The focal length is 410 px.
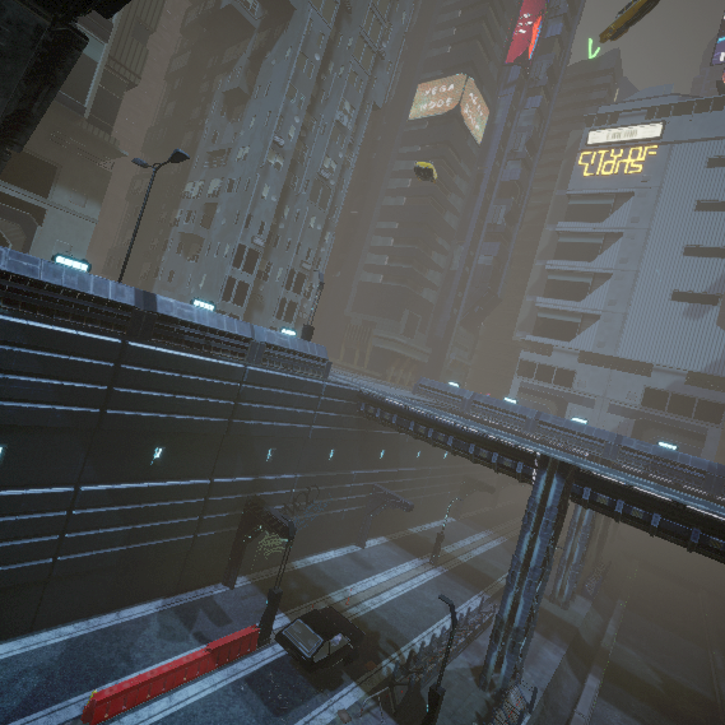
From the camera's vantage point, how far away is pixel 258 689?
1695cm

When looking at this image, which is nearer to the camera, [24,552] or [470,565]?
[24,552]

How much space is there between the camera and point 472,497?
2002 inches

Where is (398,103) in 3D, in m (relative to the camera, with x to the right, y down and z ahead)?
(5.33, -39.07, 59.87)

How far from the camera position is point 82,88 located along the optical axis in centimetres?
2608

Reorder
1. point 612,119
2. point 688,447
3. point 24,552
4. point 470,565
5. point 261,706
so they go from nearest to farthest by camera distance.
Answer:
point 24,552, point 261,706, point 470,565, point 688,447, point 612,119

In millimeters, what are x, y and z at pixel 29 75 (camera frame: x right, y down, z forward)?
(-10287, -8873, 12101)

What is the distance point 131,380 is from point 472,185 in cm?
6049

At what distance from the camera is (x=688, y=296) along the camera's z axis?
168 ft

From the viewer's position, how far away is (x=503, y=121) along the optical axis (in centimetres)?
6159

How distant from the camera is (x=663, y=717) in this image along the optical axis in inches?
983

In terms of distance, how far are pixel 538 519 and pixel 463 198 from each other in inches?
2066

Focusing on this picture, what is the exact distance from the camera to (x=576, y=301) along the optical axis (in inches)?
2332

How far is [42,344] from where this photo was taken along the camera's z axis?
14041 millimetres

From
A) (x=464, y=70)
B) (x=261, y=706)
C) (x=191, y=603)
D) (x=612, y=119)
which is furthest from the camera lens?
(x=612, y=119)

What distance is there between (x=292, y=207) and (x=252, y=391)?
2457cm

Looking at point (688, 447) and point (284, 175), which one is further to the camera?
point (688, 447)

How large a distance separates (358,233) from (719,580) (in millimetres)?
66250

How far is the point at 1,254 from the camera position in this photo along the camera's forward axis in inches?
523

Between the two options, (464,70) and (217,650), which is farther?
(464,70)

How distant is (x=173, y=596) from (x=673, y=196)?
69.2 meters

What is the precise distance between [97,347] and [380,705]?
18407mm

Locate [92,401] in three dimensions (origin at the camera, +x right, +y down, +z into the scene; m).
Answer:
(-10.44, 1.50, 15.69)
